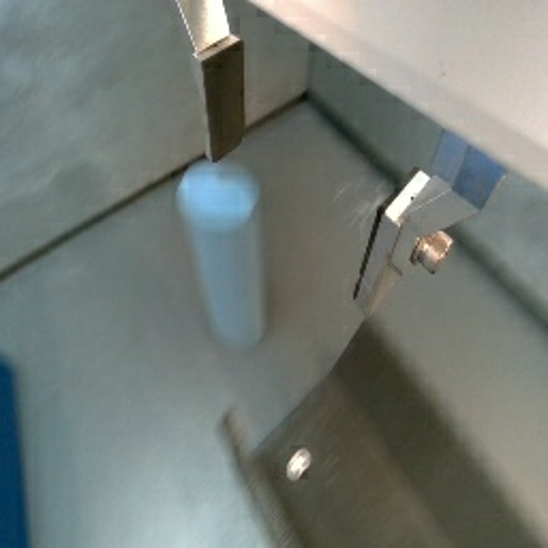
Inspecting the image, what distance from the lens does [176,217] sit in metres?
0.30

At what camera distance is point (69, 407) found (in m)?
0.23

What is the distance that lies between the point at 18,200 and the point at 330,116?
0.984ft

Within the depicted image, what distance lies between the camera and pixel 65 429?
0.22 meters

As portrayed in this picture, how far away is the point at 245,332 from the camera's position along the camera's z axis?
0.23 meters

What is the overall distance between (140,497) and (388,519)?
0.15m

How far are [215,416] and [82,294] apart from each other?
0.14 m

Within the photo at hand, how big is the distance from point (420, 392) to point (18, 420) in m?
0.26

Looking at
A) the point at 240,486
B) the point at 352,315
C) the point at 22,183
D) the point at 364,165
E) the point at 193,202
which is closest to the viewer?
the point at 193,202

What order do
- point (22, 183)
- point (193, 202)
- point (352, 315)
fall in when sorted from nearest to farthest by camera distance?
point (193, 202)
point (352, 315)
point (22, 183)

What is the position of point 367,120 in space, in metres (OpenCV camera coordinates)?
(0.099, -0.116, 0.331)

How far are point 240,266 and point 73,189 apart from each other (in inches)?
7.60

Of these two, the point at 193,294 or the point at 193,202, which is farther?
the point at 193,294

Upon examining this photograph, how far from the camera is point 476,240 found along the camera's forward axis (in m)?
0.27

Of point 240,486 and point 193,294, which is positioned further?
point 193,294

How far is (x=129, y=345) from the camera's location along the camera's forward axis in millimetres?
248

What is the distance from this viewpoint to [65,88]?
0.918 feet

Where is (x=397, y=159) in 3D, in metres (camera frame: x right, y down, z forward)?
(0.121, -0.082, 0.311)

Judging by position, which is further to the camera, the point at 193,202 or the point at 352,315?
the point at 352,315

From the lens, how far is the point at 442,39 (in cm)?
6.3

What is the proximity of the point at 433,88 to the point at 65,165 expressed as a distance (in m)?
0.30

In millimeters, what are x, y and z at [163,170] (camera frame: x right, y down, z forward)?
(-99, -76, 320)

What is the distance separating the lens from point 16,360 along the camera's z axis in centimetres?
24.5
